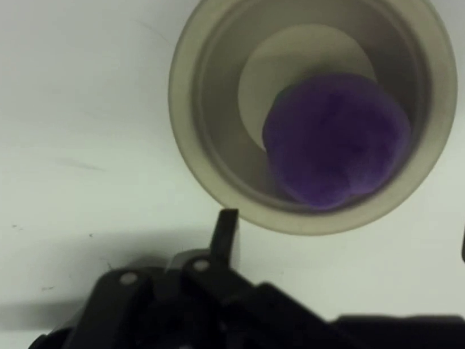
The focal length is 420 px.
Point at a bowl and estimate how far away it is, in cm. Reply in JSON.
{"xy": [294, 52], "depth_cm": 25.6}
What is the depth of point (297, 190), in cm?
19.7
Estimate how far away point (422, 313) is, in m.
0.30
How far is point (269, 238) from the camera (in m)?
0.29
